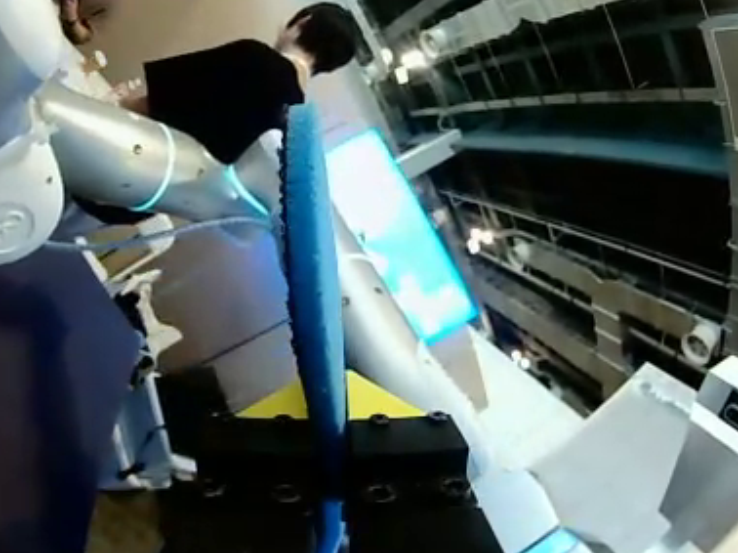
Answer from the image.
The range from the camera to the spot at (389,237) is 187 cm.
The range from the camera to the spot at (682,143) is 276 cm.
The range from the camera to the spot at (500,530) is 46 cm.
The range from the camera to the spot at (409,94) is 627 cm.
The range from the camera to the spot at (500,268) is 637 cm.
The range from the camera to the spot at (512,174) is 518 cm.
Measured in 3D, the distance from the spot at (500,268) to the spot at (512,174) is 171 cm.
A straight line from the spot at (122,301) to the spot at (682,143) would be 420 cm long.
